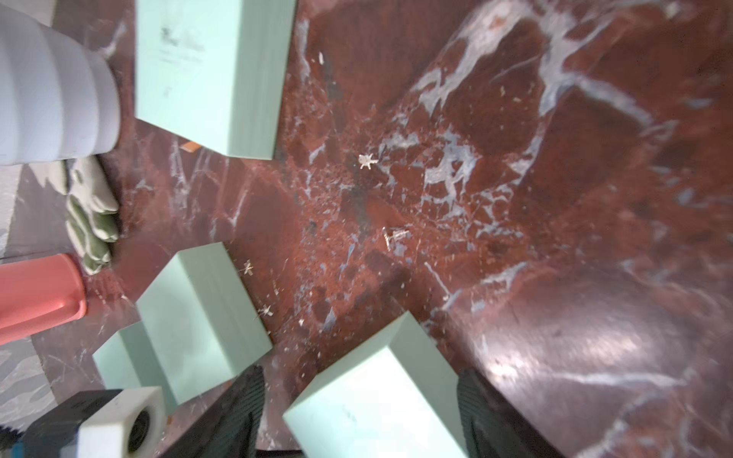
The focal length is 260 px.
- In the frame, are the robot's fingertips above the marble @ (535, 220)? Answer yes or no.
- no
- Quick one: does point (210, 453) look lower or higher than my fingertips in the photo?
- lower
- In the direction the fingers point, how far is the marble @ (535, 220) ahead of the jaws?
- 1.7 inches
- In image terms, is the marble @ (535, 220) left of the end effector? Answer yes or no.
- no
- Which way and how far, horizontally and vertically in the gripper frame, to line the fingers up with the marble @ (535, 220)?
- right: 3.1 inches, up: 1.6 inches
